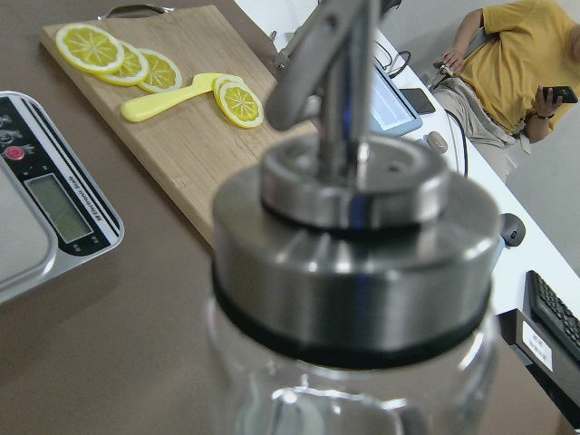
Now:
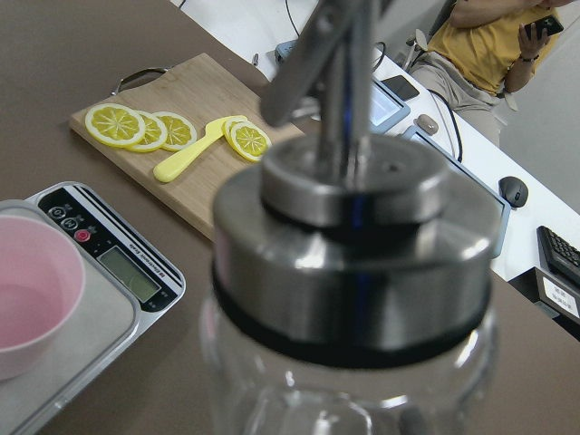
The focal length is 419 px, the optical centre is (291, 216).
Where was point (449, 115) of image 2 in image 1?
[461, 140]
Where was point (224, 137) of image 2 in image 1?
[212, 92]
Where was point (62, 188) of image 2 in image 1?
[6, 98]
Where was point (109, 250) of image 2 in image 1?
[42, 176]
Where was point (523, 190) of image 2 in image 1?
[520, 230]
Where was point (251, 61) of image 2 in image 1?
[267, 34]
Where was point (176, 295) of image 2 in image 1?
[108, 244]
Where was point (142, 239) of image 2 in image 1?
[86, 174]
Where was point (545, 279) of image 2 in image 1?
[524, 323]
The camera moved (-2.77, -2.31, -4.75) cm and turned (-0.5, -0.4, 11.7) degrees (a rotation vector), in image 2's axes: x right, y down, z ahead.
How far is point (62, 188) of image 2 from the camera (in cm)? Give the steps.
In image 1: (6, 98)
Lens distortion: small
Corrected for the turn = (6, 98) rotated by (0.5, 0.4, -11.7) degrees = (-9, 154)
Disparity in x = -9 - 62 = -71 px
Pixels from centre = -9 - 291 = -300 px
Depth = (focal length * move right - pixels from centre * move ahead) / disparity = (419 * (-2.77) - (-300) * (-4.75)) / (-71) = (-1160.63 - 1425) / (-71) = -2585.63 / (-71) = 36.4 cm
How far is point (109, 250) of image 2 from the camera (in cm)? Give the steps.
In image 1: (42, 176)
Lens distortion: small
Corrected for the turn = (42, 176) rotated by (0.5, 0.4, -11.7) degrees = (43, 223)
Disparity in x = 43 - 109 = -66 px
Pixels from centre = 43 - 291 = -248 px
Depth = (focal length * move right - pixels from centre * move ahead) / disparity = (419 * (-2.77) - (-248) * (-4.75)) / (-66) = (-1160.63 - 1178) / (-66) = -2338.63 / (-66) = 35.4 cm
